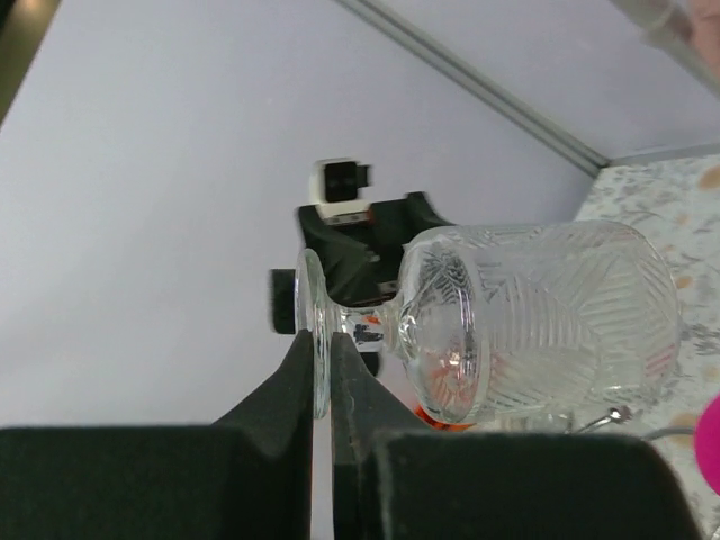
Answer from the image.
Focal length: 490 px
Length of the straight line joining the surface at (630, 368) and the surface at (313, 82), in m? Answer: 0.778
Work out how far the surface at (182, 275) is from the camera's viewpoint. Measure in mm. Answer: 810
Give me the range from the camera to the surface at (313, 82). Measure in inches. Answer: 32.6
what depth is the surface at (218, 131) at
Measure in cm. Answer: 80.0
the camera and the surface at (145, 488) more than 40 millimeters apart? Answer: No.
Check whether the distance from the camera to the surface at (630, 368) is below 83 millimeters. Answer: No.
